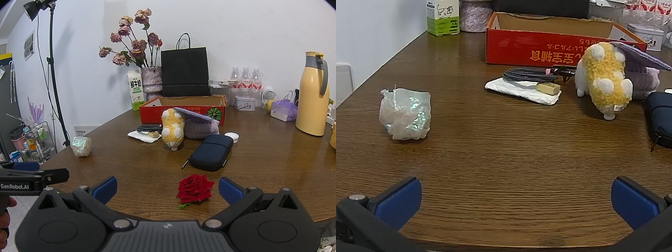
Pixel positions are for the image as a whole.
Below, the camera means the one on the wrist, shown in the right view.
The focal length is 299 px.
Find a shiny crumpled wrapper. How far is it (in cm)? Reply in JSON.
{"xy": [405, 114], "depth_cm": 30.6}
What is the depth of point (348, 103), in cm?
41.0
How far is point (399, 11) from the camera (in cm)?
93.7
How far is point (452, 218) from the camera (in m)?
0.237
